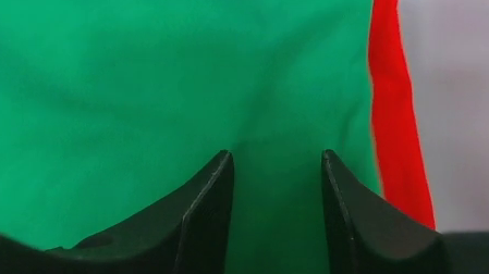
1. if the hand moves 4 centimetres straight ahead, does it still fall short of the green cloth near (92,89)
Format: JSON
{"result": false}
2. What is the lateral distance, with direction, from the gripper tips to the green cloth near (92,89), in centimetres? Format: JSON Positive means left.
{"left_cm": 6.4}
